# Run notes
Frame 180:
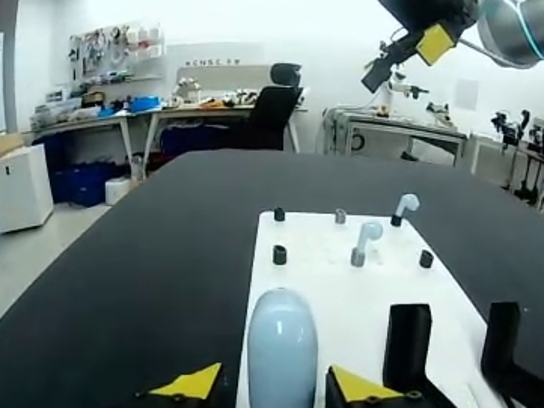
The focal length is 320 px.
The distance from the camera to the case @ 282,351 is 0.09 metres.
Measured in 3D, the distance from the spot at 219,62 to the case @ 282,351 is 3.12 metres.
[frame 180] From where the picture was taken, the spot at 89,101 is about 2.81 metres away.
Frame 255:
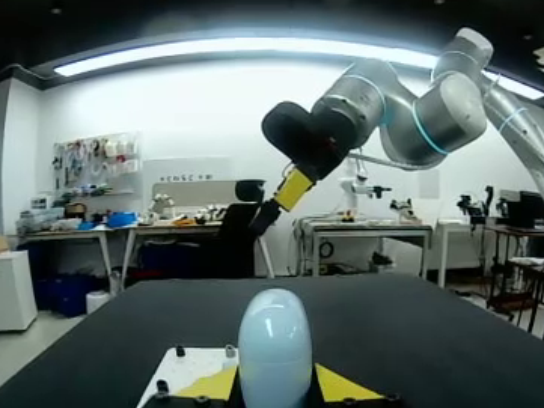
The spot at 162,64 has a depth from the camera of 3.17 metres.
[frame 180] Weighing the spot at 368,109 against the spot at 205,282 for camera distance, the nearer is the spot at 205,282.
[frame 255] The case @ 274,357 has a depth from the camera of 0.08 metres.
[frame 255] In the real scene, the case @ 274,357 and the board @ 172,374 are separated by 0.27 metres, point to point.
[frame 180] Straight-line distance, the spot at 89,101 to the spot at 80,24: 0.98 metres.
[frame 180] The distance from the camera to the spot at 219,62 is 2.82 metres.
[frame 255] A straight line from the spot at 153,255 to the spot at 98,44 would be 2.30 metres long.
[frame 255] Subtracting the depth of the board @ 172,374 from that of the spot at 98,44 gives 2.40 metres.
